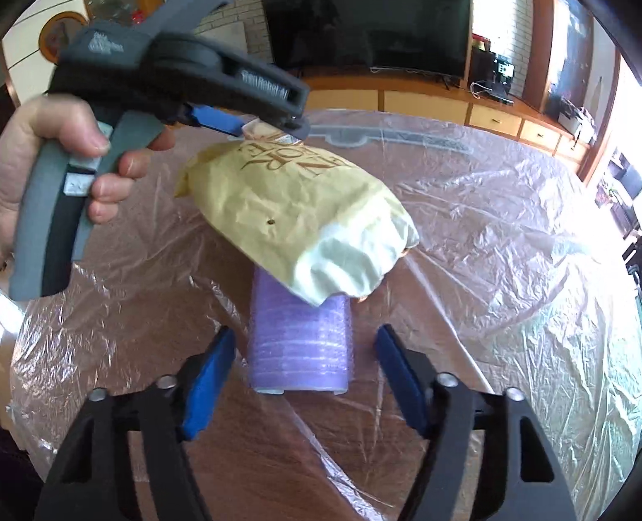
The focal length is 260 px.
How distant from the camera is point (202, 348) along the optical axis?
124 millimetres

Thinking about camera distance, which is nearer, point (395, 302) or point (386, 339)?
point (386, 339)

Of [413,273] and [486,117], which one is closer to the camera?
[413,273]

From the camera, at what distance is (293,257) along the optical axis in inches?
3.33

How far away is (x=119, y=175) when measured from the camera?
0.303ft

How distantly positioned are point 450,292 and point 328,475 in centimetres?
11.6

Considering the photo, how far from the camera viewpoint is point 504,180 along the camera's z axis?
0.193 metres

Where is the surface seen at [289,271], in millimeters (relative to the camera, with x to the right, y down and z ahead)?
(-10, 4, 82)

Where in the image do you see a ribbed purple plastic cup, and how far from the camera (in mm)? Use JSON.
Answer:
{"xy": [301, 342], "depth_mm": 88}

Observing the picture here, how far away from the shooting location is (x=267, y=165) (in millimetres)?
113

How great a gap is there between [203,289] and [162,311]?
0.032 metres

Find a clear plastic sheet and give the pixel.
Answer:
[506,247]

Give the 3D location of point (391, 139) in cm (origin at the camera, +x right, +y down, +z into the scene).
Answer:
(7.2, -12.3, 23.1)

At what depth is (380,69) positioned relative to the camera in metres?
1.374

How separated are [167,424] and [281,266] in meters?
0.062

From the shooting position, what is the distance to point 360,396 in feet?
0.350

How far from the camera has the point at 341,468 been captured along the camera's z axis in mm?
87

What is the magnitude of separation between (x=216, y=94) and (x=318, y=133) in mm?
182

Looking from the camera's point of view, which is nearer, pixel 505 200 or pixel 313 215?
pixel 313 215

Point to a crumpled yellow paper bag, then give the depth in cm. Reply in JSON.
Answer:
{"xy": [295, 218], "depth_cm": 9.5}
